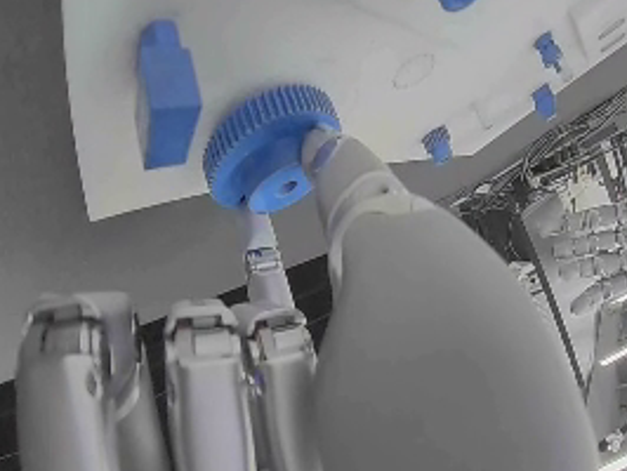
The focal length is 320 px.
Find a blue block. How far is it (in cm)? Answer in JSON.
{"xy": [168, 90], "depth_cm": 6.3}
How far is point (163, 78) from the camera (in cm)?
6.3
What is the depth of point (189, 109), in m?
0.07
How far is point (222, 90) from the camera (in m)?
0.10
